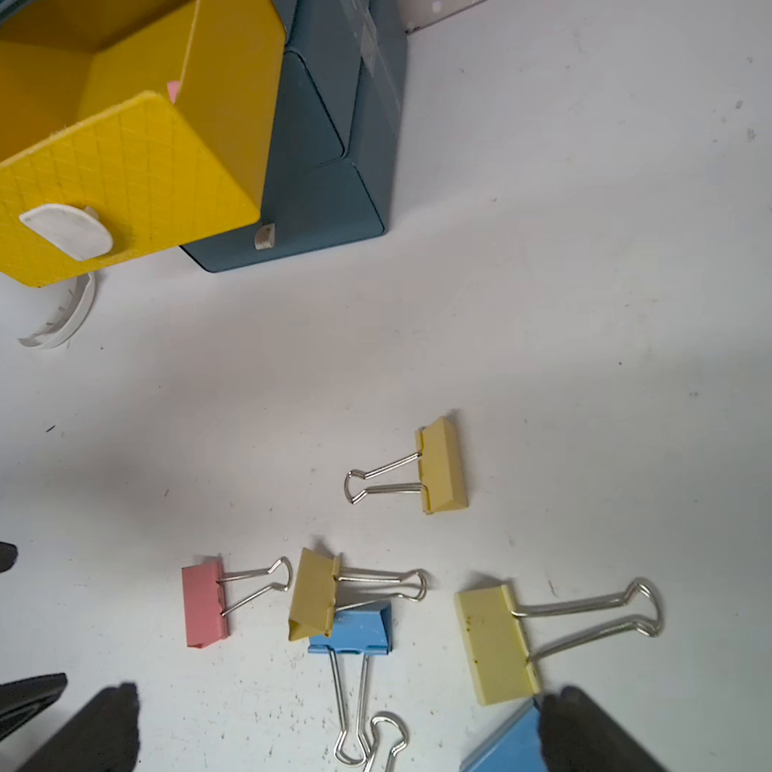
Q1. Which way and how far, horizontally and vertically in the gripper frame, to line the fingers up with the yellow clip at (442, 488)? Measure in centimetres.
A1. right by 6, then down by 7

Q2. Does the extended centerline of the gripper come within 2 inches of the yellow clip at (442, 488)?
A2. no

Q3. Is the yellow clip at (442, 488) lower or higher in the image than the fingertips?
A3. higher

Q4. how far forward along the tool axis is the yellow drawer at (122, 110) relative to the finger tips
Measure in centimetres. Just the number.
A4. 16

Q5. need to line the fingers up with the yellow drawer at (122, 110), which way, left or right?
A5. left

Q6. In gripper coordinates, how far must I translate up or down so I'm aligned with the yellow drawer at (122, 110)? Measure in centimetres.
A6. up by 11

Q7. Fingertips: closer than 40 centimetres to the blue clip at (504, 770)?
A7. yes

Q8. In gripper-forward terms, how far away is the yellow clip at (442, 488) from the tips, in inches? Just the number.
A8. 7

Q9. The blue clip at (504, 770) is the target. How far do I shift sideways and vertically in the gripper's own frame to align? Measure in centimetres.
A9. right by 8, then down by 15

